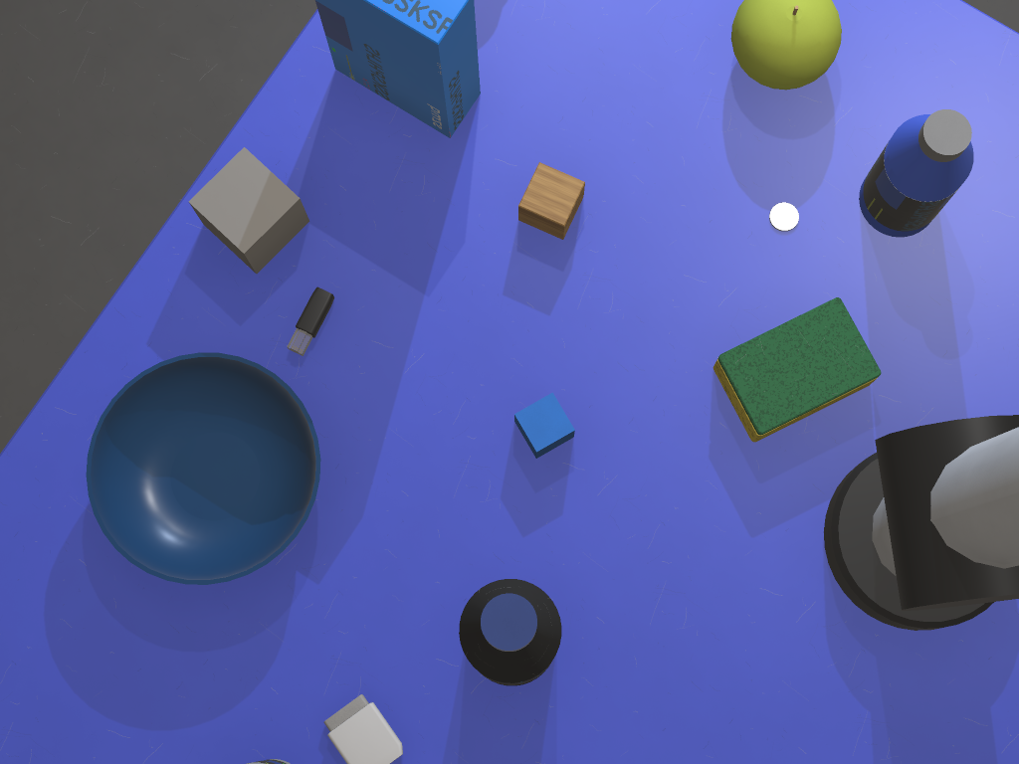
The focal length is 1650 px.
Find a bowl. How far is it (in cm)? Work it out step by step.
Location: (203, 469)
Edge pixels: (87, 468), (319, 468)
Size in pixels = 319 − 87 = 232 px
True size ≈ 15.1 cm
Distance from the camera = focal length × true size / size in pixels = 1650 × 15.1 / 232 = 107.4 cm
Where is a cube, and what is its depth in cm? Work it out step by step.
Location: (250, 210)
Edge pixels: (215, 175), (285, 244)
Size in pixels = √((285 − 215)² + (244 − 175)²) = 98 px
True size ≈ 6.8 cm
Distance from the camera = focal length × true size / size in pixels = 1650 × 6.8 / 98 = 114.5 cm
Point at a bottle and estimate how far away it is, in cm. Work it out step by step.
Location: (917, 173)
Edge pixels: (883, 148), (953, 194)
Size in pixels = √((953 − 883)² + (194 − 148)²) = 84 px
True size ≈ 5.3 cm
Distance from the camera = focal length × true size / size in pixels = 1650 × 5.3 / 84 = 104.1 cm
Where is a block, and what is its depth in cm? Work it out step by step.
Location: (551, 201)
Edge pixels: (539, 228), (563, 173)
Size in pixels = √((563 − 539)² + (228 − 173)²) = 60 px
True size ≈ 4.1 cm
Distance from the camera = focal length × true size / size in pixels = 1650 × 4.1 / 60 = 112.7 cm
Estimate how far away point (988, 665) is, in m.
1.089
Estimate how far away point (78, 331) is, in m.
2.088
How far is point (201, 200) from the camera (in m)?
1.101
